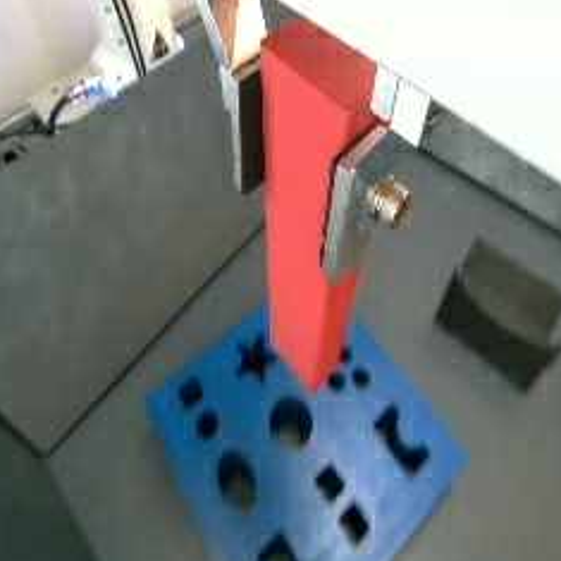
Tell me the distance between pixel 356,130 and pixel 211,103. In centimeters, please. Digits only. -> 43.6
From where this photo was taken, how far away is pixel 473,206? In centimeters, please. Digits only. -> 58.9
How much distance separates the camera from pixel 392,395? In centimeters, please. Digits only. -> 38.3
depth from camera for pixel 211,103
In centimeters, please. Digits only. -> 51.0
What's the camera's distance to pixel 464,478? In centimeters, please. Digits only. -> 39.3
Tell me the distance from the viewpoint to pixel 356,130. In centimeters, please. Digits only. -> 11.7
